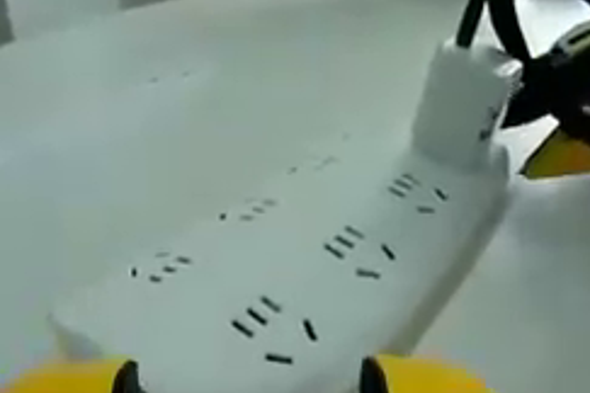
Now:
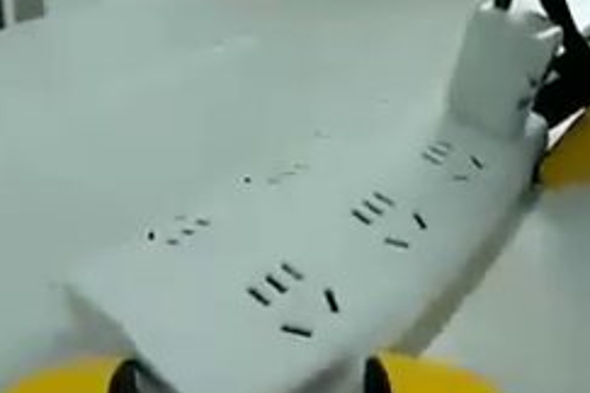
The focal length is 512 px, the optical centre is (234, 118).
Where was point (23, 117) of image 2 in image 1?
out of view
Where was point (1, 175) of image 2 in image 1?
out of view
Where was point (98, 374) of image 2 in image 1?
on the gripper
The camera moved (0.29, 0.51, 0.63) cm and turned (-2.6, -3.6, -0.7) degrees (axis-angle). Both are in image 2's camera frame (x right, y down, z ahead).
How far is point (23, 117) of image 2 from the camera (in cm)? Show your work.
In image 1: out of view, so can't triangulate
Depth: about 37.8 cm
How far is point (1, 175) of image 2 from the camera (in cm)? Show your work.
In image 1: out of view, so can't triangulate
Depth: about 28.3 cm
